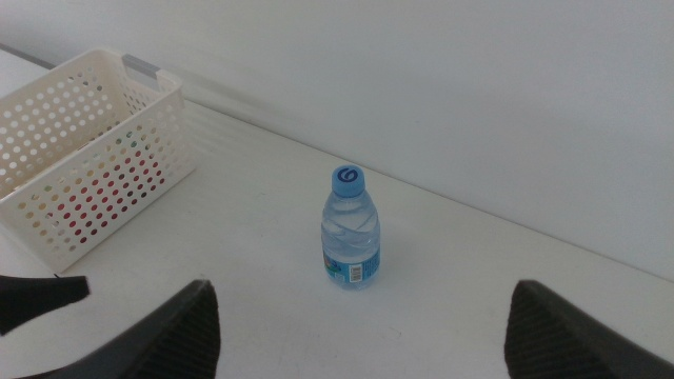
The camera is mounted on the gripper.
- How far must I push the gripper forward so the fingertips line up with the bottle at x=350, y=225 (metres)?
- Roughly 0.336 metres ahead of the tips.
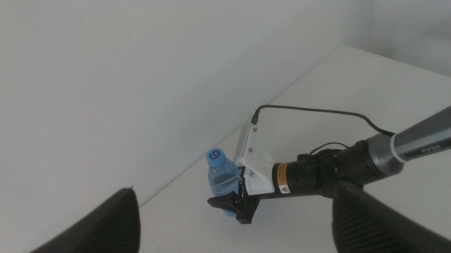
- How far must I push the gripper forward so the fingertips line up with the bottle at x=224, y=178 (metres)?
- Roughly 0.369 metres ahead of the tips.
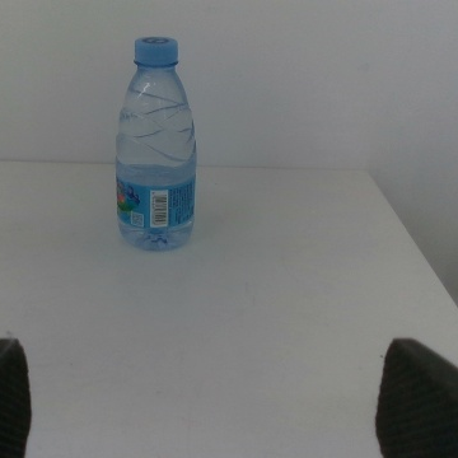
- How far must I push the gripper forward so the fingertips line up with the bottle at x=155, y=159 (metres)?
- Roughly 0.334 metres ahead of the tips.
